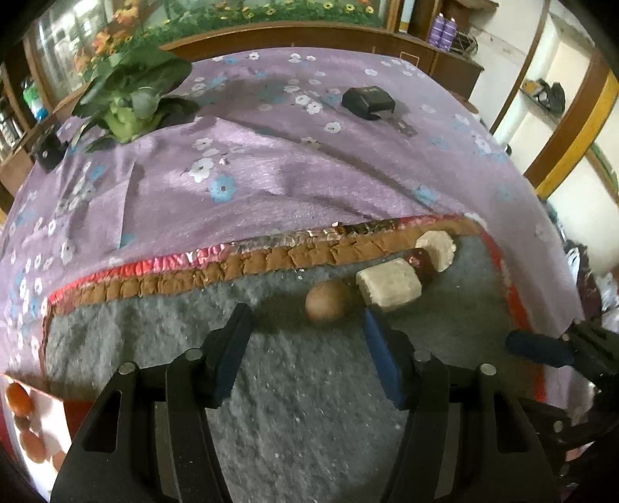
the dark red date @ (x=423, y=263) or the purple floral cloth @ (x=271, y=162) farther away: the purple floral cloth
the spot at pixel (x=158, y=353) or the black box @ (x=367, y=102) farther away: the black box @ (x=367, y=102)
the spot at pixel (x=262, y=86) or the grey mat @ (x=310, y=406) farther away: the spot at pixel (x=262, y=86)
the round brown fruit @ (x=327, y=306) or the leafy green vegetable @ (x=127, y=105) farther away: the leafy green vegetable
the spot at pixel (x=481, y=320) or the spot at pixel (x=272, y=138) farther away: the spot at pixel (x=272, y=138)
the pale cut chunk @ (x=389, y=284) or the spot at pixel (x=295, y=284) farther away: the spot at pixel (x=295, y=284)
the spot at pixel (x=383, y=446) depth (from camera): 95 millimeters
line length the dark red date @ (x=423, y=263) to the spot at pixel (x=158, y=353): 159 millimeters
